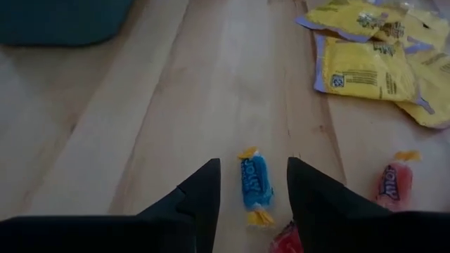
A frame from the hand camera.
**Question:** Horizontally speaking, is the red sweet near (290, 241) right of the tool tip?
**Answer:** Yes.

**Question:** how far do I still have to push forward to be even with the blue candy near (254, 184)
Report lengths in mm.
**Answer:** Estimated 12 mm.

